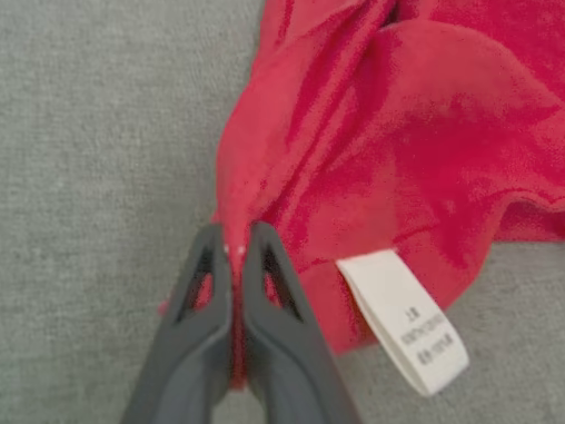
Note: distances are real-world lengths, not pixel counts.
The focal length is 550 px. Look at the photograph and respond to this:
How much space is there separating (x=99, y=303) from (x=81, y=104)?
0.212 ft

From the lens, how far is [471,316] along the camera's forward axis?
0.188m

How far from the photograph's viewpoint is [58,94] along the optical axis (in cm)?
16.5

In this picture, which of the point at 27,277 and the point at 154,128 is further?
the point at 154,128

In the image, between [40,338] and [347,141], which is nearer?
[40,338]

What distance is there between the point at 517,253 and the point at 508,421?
59mm

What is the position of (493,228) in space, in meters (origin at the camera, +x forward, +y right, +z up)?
(0.184, 0.067, -0.005)

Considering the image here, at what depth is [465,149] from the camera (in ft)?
0.632

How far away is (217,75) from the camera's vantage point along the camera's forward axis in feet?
0.636

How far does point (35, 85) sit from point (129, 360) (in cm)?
9.0

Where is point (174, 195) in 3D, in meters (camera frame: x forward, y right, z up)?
(0.163, -0.032, 0.005)

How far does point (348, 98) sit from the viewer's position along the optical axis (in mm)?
169

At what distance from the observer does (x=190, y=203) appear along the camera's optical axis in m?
0.164

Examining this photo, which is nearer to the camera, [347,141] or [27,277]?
[27,277]

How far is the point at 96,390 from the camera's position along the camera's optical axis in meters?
0.133

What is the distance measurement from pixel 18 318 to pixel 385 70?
0.417ft

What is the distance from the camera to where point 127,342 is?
0.461 feet

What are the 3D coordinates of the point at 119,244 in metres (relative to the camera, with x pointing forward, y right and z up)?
(0.150, -0.045, -0.009)

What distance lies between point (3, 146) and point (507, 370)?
16.8cm

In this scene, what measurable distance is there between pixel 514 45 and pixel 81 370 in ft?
0.597

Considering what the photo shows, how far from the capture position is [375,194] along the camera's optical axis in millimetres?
172
